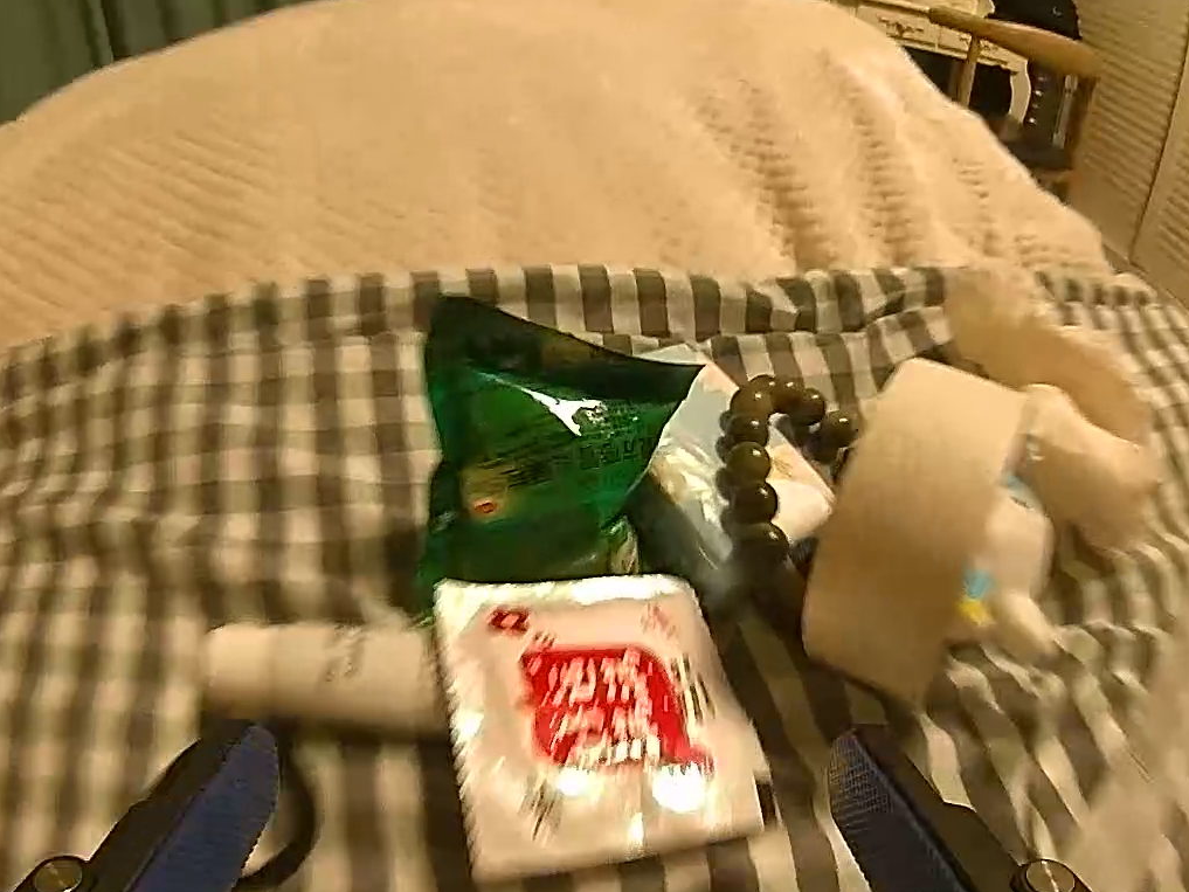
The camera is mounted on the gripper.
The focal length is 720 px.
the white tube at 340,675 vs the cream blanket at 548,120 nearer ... the white tube
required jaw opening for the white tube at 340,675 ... 2.1 cm
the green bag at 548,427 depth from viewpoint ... 15.6 cm
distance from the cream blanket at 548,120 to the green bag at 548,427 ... 21.2 cm
